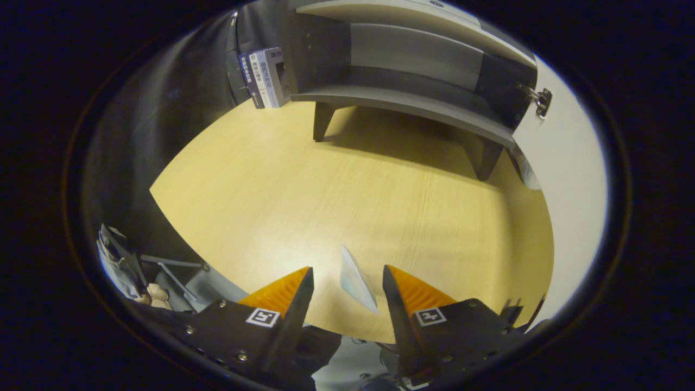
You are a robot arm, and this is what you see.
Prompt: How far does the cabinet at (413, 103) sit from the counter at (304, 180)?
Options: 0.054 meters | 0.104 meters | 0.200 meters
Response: 0.200 meters

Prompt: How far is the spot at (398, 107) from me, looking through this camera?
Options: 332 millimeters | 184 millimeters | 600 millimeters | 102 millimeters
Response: 184 millimeters

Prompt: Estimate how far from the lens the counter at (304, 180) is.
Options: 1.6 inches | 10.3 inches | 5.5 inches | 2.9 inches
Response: 10.3 inches

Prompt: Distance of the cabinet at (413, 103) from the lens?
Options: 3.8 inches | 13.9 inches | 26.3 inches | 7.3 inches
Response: 7.3 inches

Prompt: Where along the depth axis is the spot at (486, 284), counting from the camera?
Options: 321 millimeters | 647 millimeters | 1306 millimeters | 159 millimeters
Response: 159 millimeters

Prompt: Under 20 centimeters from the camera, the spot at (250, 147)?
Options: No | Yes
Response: No

